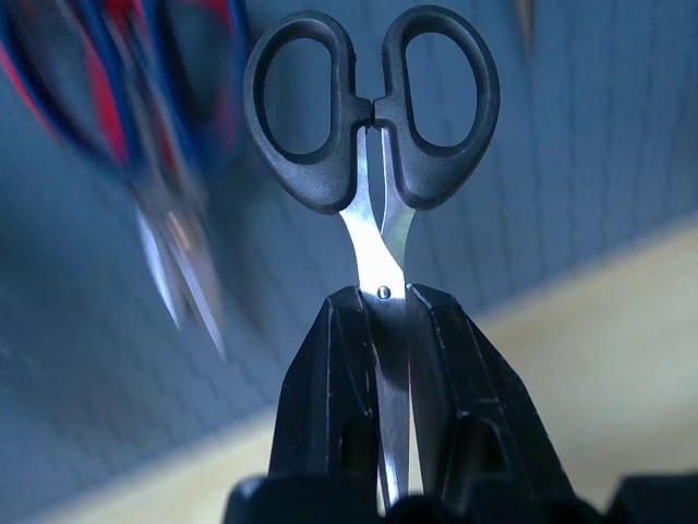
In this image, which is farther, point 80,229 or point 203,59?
point 80,229

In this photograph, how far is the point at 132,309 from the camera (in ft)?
0.797

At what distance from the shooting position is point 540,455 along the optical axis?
61 mm

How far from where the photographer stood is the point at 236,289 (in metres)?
0.252

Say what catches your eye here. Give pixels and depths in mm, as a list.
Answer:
- black-handled scissors (373, 109): 100 mm

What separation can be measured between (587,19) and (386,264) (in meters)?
0.198

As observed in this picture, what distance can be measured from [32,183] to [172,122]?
74 mm

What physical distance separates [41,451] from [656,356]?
408 millimetres

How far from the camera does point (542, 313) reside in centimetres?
30.2

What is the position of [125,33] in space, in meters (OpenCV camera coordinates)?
(-0.079, -0.083, 0.151)

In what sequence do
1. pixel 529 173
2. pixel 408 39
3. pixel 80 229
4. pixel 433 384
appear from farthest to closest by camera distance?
pixel 529 173, pixel 80 229, pixel 408 39, pixel 433 384

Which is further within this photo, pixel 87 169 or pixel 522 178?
pixel 522 178

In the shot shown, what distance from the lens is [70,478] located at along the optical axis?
0.323 metres

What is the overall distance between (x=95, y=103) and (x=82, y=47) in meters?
0.019

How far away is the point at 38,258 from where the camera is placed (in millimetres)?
211

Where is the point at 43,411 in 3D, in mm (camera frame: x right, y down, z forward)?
(-197, 94, 277)

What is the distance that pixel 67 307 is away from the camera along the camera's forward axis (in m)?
0.232

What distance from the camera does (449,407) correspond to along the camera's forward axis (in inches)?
2.60
